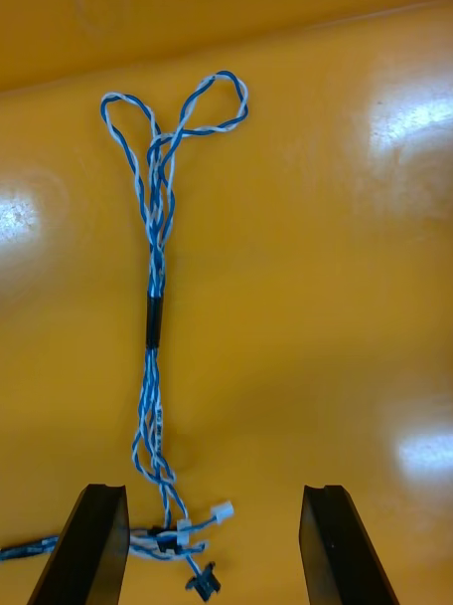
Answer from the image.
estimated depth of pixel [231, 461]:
6.2 in
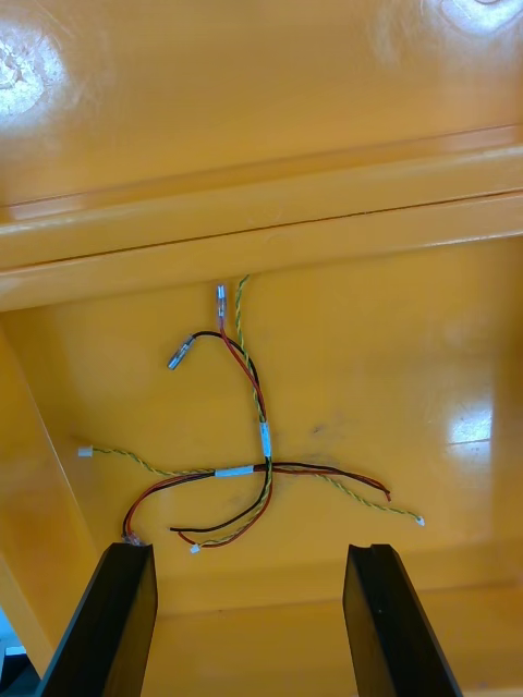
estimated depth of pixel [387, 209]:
5.7 in
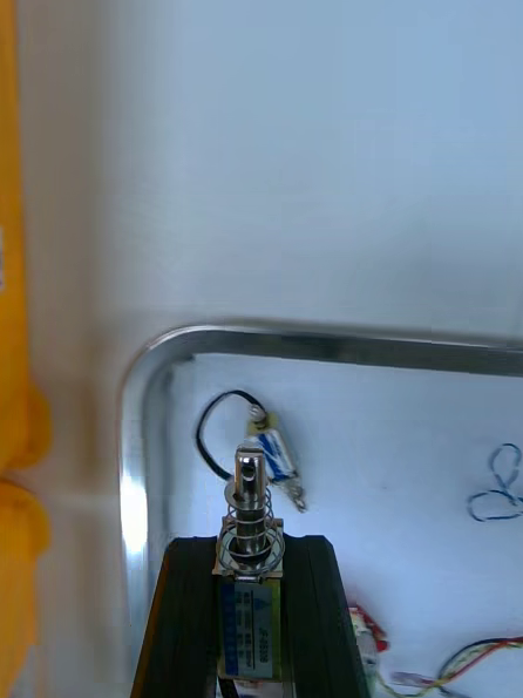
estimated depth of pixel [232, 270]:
7.9 in
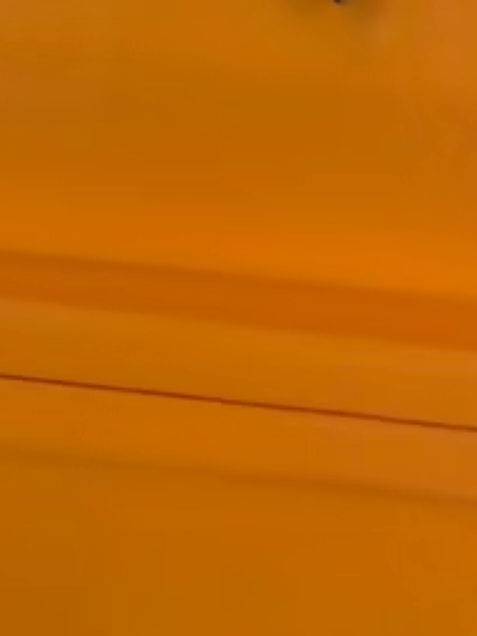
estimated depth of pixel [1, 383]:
7.6 in
